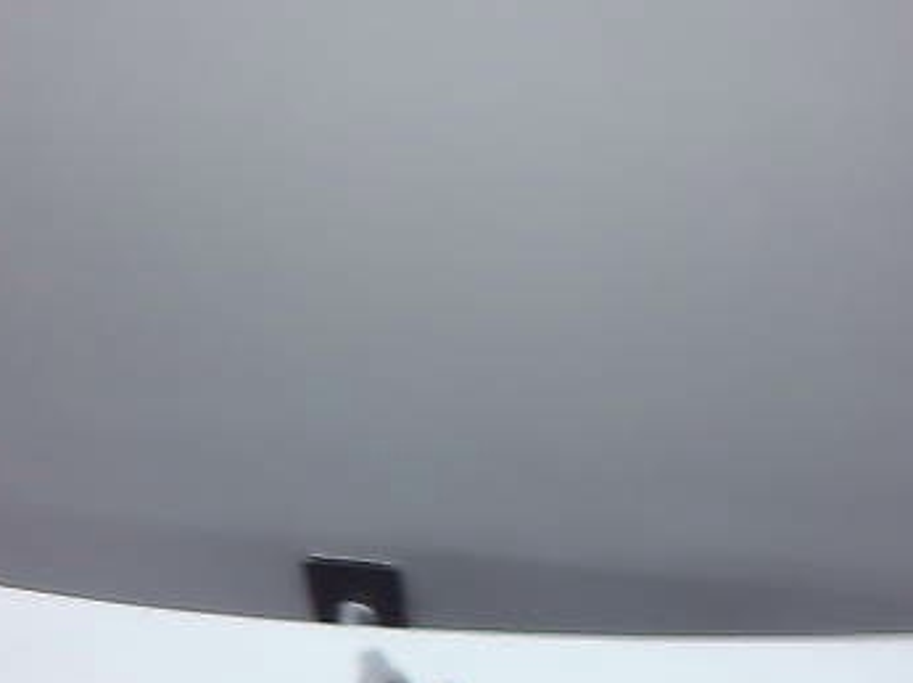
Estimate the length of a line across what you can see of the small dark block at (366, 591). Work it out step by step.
Actual span ≈ 9.2 cm
Opposite edges: (305, 588), (408, 594)
Apparent span = √((408 − 305)² + (594 − 588)²) = 103 px
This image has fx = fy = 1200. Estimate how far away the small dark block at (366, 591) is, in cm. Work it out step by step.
Distance from the camera = focal length × actual span ÷ apparent span = 1200 × 9.2 ÷ 103 = 107.2 cm
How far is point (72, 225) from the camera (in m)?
0.940
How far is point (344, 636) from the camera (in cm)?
55.9
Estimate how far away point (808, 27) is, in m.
0.732
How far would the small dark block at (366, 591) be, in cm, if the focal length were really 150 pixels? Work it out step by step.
Distance from the camera = focal length × actual span ÷ apparent span = 150 × 9.2 ÷ 103 = 13.4 cm
